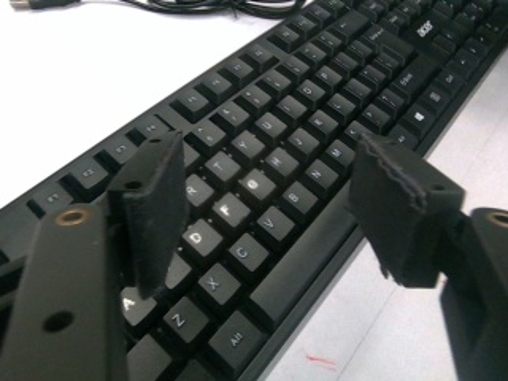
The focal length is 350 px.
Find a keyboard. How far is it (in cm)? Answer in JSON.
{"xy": [365, 65], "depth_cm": 22.5}
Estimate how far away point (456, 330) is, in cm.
7.3
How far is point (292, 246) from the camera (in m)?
0.15
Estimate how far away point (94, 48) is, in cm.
23.0
